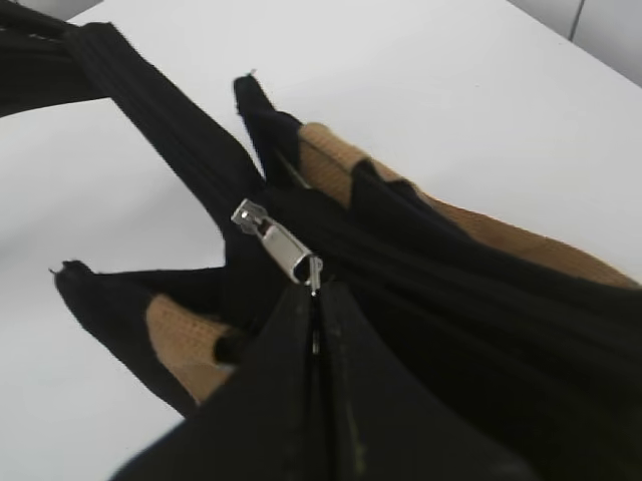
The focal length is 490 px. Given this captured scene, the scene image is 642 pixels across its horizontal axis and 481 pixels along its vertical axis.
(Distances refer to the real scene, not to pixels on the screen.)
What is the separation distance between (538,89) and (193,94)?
0.284m

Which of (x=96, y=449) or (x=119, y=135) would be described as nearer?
(x=96, y=449)

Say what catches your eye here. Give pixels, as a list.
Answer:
- metal slider [273, 238]

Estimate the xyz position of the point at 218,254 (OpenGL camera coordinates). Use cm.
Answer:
(-7.7, -2.3, -36.3)

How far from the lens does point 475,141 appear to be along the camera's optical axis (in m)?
0.352

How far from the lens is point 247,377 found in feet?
0.259

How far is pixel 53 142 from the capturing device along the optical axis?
1.502 ft

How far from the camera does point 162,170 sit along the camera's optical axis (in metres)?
0.412

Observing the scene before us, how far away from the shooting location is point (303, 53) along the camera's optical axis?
1.412 ft

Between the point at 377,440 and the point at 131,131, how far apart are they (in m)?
0.432

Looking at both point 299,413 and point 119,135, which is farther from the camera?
point 119,135

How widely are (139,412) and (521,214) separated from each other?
28.0cm

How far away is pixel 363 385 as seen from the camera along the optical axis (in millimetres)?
76

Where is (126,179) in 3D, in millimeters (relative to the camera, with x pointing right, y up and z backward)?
(-165, 36, -416)

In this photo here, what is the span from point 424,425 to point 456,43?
0.383 m

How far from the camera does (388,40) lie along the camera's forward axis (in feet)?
1.361

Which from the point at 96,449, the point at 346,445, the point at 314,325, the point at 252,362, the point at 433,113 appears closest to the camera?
the point at 346,445

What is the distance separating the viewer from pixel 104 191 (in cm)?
41.6
